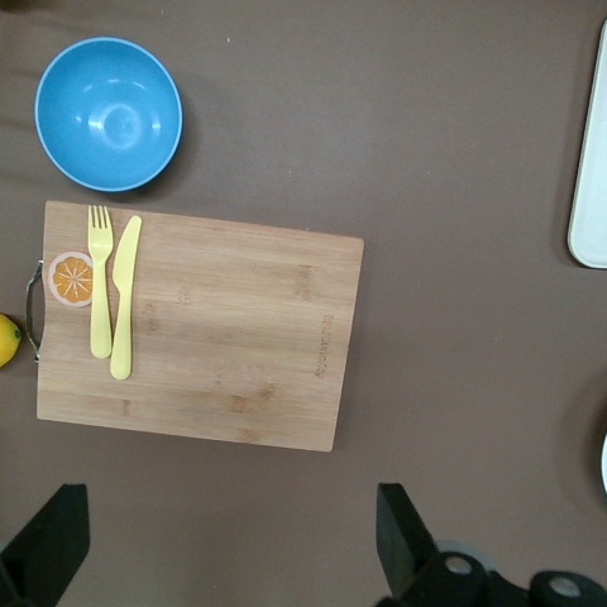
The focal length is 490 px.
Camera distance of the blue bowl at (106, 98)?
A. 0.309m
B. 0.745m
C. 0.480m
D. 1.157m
C.
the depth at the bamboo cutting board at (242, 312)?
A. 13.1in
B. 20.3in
B.
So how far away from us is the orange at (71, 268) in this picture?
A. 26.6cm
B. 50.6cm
B.
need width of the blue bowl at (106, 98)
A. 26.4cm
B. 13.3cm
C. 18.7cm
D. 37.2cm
B.
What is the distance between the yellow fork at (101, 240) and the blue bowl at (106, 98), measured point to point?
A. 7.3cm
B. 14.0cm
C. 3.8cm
B.
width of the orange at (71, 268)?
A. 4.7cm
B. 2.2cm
A.
